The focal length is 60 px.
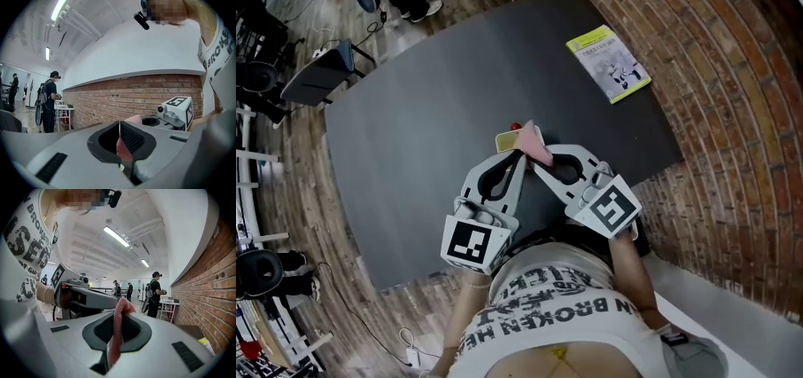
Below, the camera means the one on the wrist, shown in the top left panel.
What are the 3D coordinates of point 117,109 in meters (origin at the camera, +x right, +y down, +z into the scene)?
(-0.008, 0.198, 0.713)

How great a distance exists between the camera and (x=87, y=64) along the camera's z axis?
112.4cm

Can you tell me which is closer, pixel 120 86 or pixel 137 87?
pixel 137 87

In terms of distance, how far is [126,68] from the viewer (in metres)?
0.57

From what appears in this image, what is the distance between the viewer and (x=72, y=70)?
187.6 cm

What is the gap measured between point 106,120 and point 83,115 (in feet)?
2.43

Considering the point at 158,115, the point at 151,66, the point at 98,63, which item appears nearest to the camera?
the point at 158,115

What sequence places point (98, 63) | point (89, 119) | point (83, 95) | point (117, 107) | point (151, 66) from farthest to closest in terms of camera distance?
point (83, 95)
point (89, 119)
point (98, 63)
point (117, 107)
point (151, 66)

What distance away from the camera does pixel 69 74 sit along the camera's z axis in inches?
82.42

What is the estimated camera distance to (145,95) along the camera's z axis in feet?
1.88

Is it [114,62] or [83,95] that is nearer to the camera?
[114,62]

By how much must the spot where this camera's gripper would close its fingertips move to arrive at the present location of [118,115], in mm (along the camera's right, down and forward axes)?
(-6, 229, 585)

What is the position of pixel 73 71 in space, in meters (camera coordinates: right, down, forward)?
(-1.719, -0.882, 1.706)

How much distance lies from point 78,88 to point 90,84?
61.9cm

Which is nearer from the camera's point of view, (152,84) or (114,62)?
(152,84)

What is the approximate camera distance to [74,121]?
1374 millimetres

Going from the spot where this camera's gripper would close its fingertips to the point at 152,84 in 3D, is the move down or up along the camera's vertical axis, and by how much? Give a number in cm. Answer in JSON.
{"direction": "up", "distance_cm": 15.5}

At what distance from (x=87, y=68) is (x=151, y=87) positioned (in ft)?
4.18

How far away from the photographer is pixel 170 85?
452mm

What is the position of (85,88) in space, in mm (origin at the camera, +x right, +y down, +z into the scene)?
(-770, -141, 1199)

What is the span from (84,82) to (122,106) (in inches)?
36.02

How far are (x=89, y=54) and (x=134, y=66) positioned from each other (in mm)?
1381

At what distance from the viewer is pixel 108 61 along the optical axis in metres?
0.76

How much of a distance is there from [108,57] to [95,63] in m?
0.32

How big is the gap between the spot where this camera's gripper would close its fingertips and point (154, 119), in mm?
96

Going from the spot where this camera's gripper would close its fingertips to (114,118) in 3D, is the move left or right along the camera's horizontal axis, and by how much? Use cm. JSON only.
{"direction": "left", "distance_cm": 5.6}

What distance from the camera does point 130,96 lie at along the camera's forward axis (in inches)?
25.93
